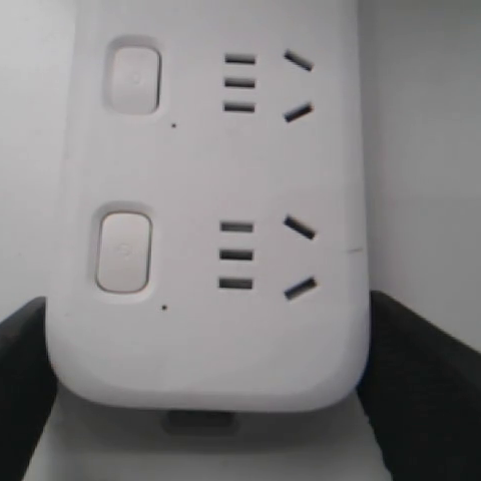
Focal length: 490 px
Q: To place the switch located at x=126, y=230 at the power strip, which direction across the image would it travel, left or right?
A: Right.
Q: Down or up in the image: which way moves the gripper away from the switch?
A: Down.
